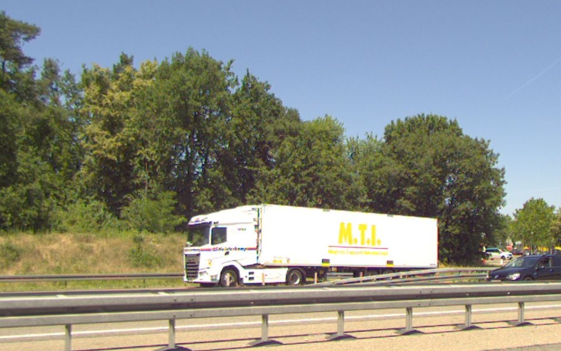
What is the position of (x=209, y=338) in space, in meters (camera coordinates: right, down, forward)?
(-0.98, 2.17, 8.50)

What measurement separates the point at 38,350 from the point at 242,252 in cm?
2369

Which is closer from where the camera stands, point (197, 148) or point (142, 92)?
point (142, 92)

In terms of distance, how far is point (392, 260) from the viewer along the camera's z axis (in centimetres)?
3727

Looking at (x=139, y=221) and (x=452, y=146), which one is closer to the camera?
(x=139, y=221)

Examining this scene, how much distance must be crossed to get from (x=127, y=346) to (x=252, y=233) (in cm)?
2384

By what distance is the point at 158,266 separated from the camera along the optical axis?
36.7 m

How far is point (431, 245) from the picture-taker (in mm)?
39367

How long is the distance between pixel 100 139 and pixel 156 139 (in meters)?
8.52

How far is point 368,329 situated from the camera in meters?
9.60

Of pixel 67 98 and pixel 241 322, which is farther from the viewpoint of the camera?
pixel 67 98

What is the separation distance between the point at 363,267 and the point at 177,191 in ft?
62.4

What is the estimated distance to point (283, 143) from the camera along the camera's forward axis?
5114cm

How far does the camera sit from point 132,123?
180 feet

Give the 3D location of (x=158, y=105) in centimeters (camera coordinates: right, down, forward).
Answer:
(-902, -488, 4712)

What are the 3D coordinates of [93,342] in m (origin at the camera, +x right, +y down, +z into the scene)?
(-2.53, 2.18, 8.37)

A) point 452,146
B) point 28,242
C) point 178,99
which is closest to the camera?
point 28,242

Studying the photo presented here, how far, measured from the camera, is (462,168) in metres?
59.7

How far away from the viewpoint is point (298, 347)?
25.6ft

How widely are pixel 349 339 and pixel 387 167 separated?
49784 mm

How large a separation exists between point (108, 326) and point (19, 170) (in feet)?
121

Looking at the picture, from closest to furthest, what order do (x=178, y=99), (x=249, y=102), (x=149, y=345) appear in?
1. (x=149, y=345)
2. (x=178, y=99)
3. (x=249, y=102)

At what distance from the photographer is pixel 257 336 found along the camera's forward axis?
28.1 ft
